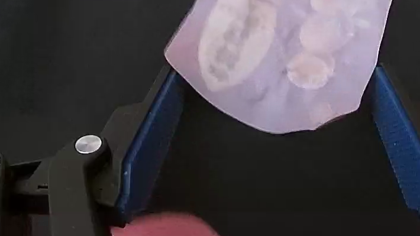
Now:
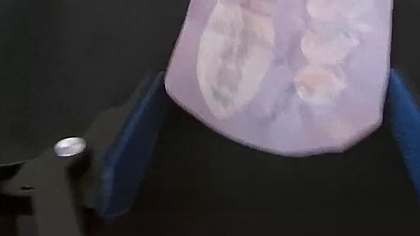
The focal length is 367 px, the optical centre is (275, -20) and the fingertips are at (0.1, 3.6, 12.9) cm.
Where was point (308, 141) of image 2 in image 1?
[290, 122]
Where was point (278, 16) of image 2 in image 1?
[282, 6]
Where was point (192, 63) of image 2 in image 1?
[195, 39]
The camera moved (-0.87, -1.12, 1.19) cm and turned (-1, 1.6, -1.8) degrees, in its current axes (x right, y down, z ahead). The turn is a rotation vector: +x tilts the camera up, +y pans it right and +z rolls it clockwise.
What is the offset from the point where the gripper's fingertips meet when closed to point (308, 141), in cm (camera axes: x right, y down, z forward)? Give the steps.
Match in image 1: (290, 122)
Lens distortion: too large to triangulate
Depth by eye: about 11.1 cm
Right of the camera: about 1.1 cm
Down from the camera: about 5.2 cm
Offset = (right, down, depth) - fingertips = (1.1, 5.2, 11.1) - (0.1, 3.6, 12.9) = (1.0, 1.6, -1.8) cm
Between the fingers? maybe
